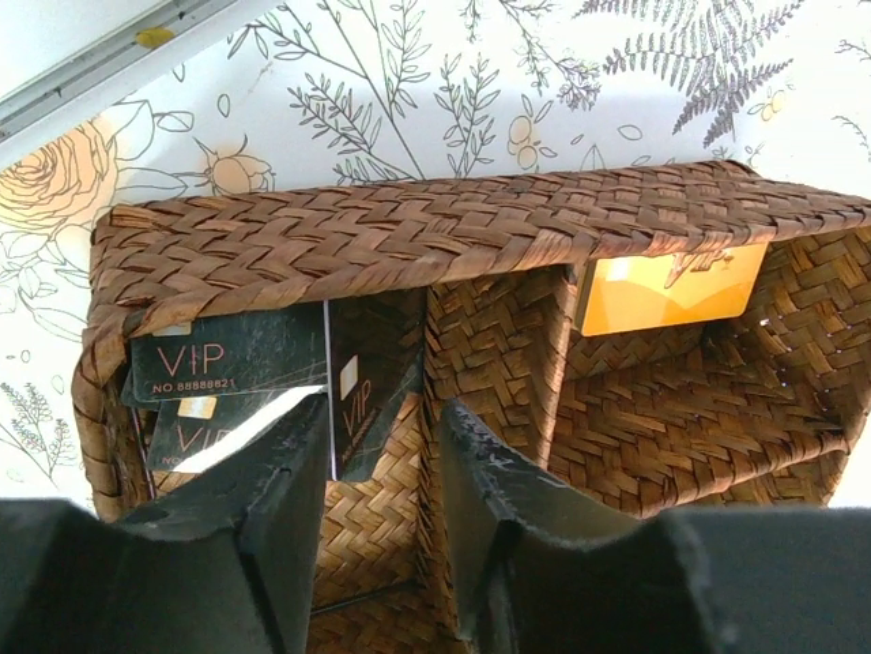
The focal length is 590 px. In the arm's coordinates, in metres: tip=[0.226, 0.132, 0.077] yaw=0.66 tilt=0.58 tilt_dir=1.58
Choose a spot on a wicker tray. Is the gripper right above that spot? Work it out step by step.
Wicker tray: pixel (711, 412)
Spot straight below the gripper: (327, 332)
Offset right in the image: about 0.154 m
Offset up in the image: about -0.049 m
Image right, in the arm's axes = (cos(yaw), sin(yaw)) = (cos(0.66), sin(0.66)) = (0.790, 0.613)
Image up, in the arm's axes = (-sin(yaw), cos(yaw)) = (-0.613, 0.790)
Move = offset right * image right + offset up * image up = 0.154 * (0.790, 0.613) + (-0.049) * (-0.613, 0.790) = (0.152, 0.056) m
New position = tip + move = (0.226, 0.132) + (0.152, 0.056) = (0.378, 0.188) m
Distance to move = sqrt(0.152^2 + 0.056^2) = 0.162 m
Lined up (within 0.02 m)? 0.162 >= 0.02, so no
